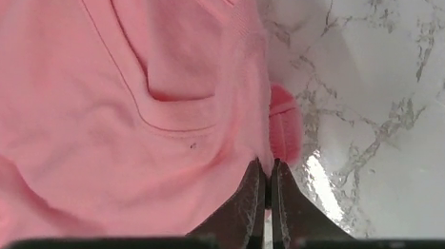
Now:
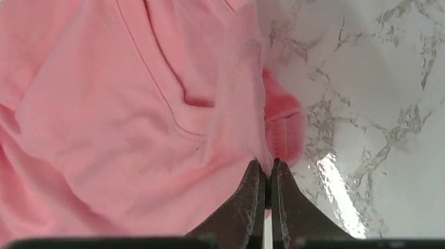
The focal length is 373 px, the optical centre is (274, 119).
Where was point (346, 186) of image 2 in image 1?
[331, 184]
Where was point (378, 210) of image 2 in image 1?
[365, 209]
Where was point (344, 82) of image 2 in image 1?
[331, 71]
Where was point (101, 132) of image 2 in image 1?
[59, 122]
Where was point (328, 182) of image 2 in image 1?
[311, 180]
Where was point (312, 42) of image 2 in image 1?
[295, 25]
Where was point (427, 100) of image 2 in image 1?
[422, 93]
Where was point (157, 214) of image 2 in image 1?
[124, 211]
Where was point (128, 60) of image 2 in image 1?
[86, 41]
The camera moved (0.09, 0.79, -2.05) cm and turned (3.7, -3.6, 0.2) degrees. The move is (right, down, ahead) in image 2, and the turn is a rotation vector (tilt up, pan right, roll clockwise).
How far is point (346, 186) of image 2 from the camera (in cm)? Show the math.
Match in image 1: (331, 184)
Lens distortion: small
With the camera's turn undone = (331, 184) rotated by (-3.7, 3.6, -0.2) degrees = (356, 210)
Parallax in y = 210 - 186 = 24 px
Pixels from centre = 210 - 119 = 91 px
Depth = (focal length × move down - pixels from centre × move ahead) / parallax = (373 × 0.79 - 91 × (-2.05)) / 24 = (294.67 - (-186.55)) / 24 = 481.22 / 24 = 20.1 cm
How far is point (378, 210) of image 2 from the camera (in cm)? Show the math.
Match in image 1: (365, 209)
Lens distortion: small
With the camera's turn undone = (365, 209) rotated by (-3.7, 3.6, -0.2) degrees = (393, 236)
Parallax in y = 236 - 210 = 26 px
Pixels from centre = 236 - 119 = 117 px
Depth = (focal length × move down - pixels from centre × move ahead) / parallax = (373 × 0.79 - 117 × (-2.05)) / 26 = (294.67 - (-239.85)) / 26 = 534.52 / 26 = 20.6 cm
